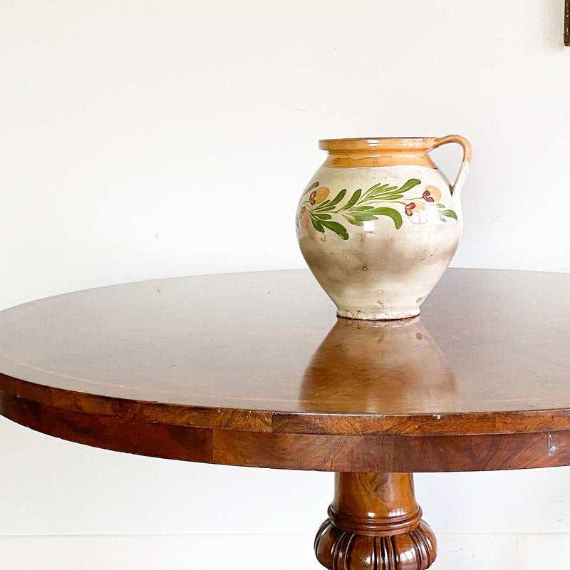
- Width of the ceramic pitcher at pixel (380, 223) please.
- 0.23 meters.
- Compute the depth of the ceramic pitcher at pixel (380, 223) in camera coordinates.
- 1.73 meters.
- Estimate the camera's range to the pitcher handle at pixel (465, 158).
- 1.86 meters.
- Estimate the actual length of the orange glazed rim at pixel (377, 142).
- 0.17 meters.
